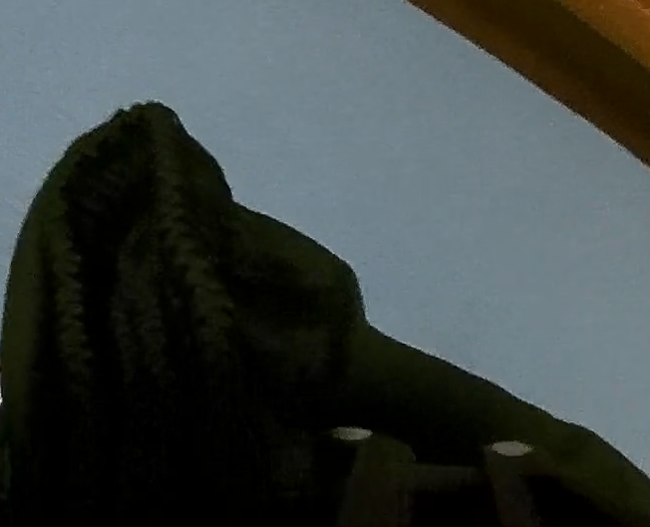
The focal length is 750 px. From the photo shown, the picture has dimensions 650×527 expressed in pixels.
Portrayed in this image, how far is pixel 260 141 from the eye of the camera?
27.6 cm

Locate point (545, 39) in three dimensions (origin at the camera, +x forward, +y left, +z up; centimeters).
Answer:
(33.6, -11.0, 10.3)

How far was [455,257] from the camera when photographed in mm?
281

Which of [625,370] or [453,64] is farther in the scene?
[453,64]

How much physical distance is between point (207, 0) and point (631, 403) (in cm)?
24.5

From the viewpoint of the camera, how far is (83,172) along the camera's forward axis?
0.401 ft

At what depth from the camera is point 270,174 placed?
0.270 metres

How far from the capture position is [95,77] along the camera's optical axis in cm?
26.5

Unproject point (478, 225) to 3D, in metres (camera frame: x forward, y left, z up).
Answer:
(0.293, -0.062, 0.014)

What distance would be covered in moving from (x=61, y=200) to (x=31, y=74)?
163mm

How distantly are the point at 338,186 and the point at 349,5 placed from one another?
108 mm

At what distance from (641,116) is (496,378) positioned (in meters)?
0.168

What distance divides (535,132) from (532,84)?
0.034m

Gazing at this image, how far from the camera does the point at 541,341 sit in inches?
10.88

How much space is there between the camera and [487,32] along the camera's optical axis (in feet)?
1.146

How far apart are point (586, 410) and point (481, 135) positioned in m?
0.125

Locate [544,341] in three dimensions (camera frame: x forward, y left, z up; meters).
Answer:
(0.277, -0.086, -0.030)

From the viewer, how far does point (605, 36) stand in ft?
1.021

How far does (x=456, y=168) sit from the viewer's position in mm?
305
